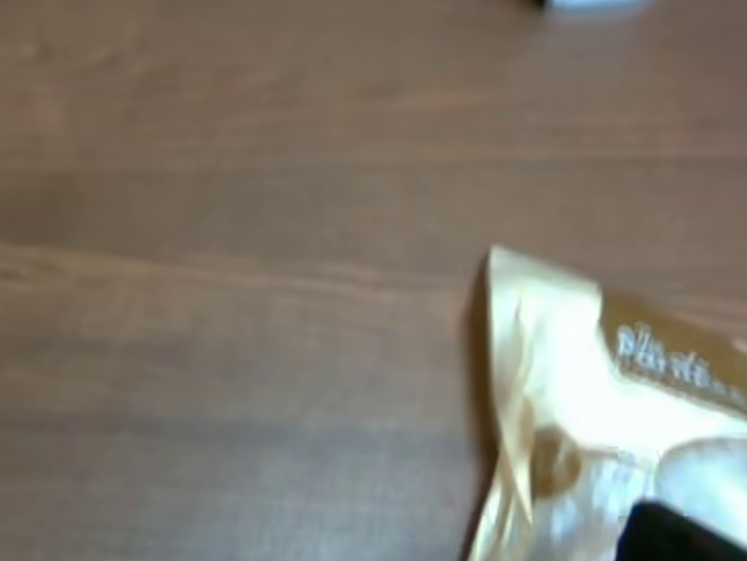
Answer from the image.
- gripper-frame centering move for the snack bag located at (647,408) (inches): 4.9 to the right and 2.6 down
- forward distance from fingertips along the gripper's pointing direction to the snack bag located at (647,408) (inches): 4.8
